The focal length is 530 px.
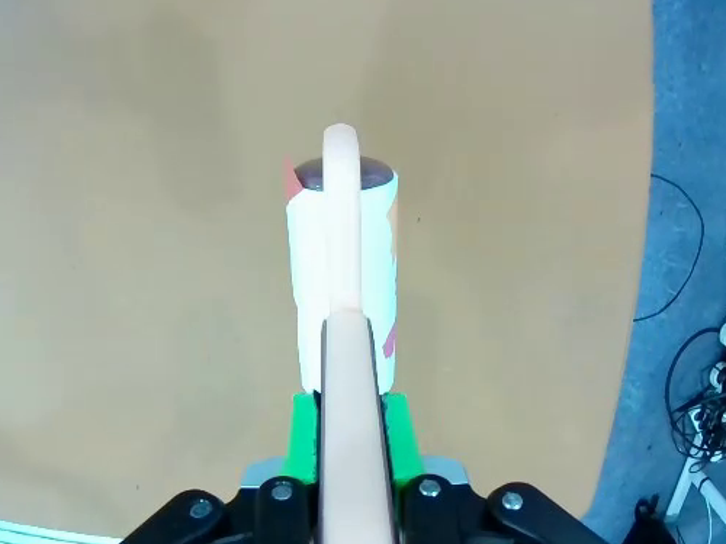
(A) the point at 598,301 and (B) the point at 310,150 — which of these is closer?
(B) the point at 310,150

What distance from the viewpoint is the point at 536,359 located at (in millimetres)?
426

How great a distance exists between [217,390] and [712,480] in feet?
6.144

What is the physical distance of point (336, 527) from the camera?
0.102m

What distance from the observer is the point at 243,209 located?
1.256 ft

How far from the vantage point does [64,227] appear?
1.242 ft

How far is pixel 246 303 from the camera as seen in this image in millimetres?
402

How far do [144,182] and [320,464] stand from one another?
1.045ft

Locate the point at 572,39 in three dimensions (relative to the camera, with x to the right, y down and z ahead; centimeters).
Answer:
(16.1, -18.1, 35.7)

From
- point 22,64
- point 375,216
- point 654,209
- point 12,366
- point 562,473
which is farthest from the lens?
point 654,209

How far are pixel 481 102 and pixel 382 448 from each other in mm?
309

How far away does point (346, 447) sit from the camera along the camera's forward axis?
12.3 centimetres

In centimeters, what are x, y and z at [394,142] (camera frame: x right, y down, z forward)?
(2.3, -9.4, 37.5)

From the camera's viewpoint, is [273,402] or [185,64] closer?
[185,64]

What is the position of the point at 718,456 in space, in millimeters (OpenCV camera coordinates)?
(1177, 590, 1379)

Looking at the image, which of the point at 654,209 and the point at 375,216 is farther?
the point at 654,209

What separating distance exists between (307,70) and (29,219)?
25.7 cm

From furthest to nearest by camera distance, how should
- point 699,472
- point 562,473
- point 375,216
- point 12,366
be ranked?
point 699,472 → point 562,473 → point 12,366 → point 375,216

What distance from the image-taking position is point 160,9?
13.33 inches

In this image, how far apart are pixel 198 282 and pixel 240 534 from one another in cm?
31.8

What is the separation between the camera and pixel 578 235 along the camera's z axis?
0.399 m

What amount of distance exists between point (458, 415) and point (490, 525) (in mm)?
347

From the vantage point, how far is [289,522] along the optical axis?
3.89 inches
